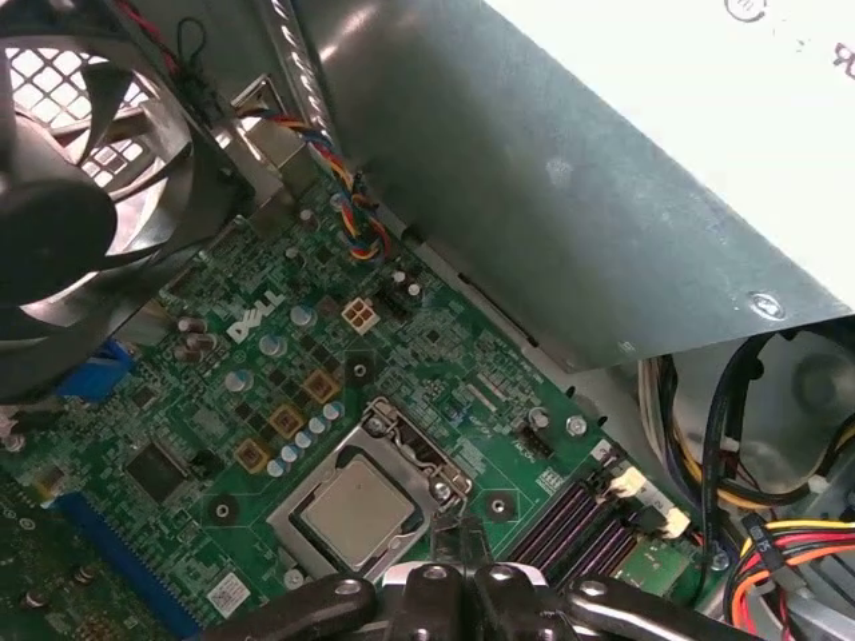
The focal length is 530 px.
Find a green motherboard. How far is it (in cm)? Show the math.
Location: (177, 461)
Edges: (169, 594), (461, 295)
Span in the image = √((461 − 169)² + (594 − 295)²) = 418 px
True span ≈ 16.3 cm
Distance from the camera = focal length × true span / span in the image = 530 × 16.3 / 418 = 20.7 cm
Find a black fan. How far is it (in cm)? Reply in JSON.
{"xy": [58, 217], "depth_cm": 11.5}
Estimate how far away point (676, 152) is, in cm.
7.6
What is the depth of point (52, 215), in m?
0.114
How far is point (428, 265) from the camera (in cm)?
22.6
